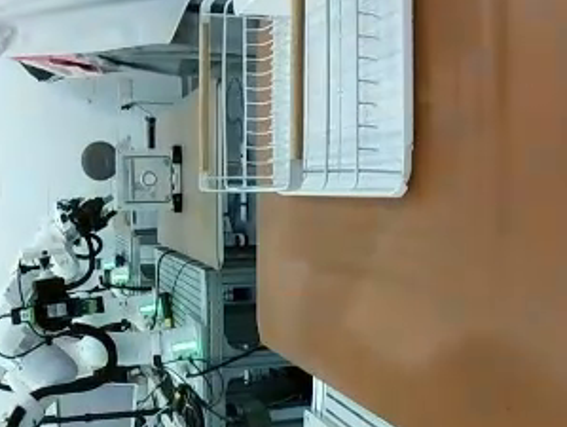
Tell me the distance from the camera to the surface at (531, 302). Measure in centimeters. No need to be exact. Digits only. 57
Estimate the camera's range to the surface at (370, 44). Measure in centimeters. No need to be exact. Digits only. 85
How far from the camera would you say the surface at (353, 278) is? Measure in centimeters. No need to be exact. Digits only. 92
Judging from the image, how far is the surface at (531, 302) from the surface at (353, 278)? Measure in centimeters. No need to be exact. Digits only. 37
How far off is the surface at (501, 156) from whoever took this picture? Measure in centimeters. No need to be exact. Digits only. 61
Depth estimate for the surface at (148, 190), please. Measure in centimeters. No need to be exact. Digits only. 280
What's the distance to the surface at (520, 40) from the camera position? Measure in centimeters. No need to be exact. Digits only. 58
